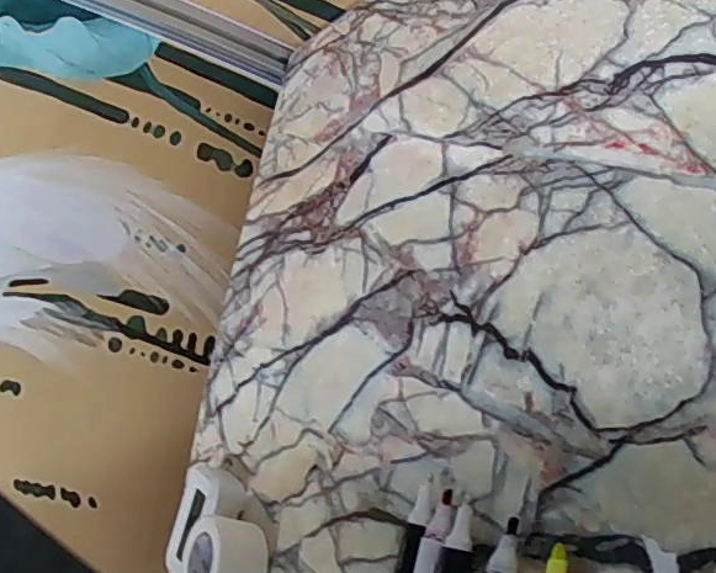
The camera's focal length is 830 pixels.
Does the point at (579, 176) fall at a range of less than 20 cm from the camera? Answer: Nope.
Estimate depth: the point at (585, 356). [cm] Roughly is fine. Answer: 35 cm.
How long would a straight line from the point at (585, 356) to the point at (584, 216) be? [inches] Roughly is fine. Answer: 3 in.
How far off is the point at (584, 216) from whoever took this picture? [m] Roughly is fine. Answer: 0.38 m.
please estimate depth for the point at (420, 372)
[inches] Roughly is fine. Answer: 18 in.
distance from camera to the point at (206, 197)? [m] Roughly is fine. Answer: 0.82 m.
